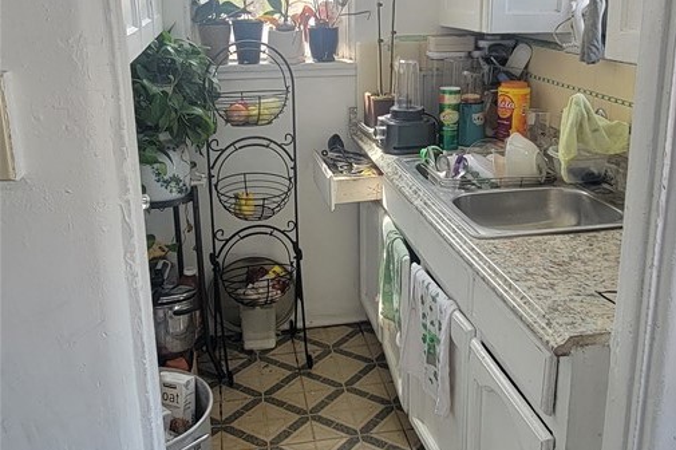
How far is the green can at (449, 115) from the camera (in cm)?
257.4
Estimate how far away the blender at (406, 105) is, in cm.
256.2
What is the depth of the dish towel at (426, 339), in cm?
197.7
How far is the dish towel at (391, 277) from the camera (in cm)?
236.7
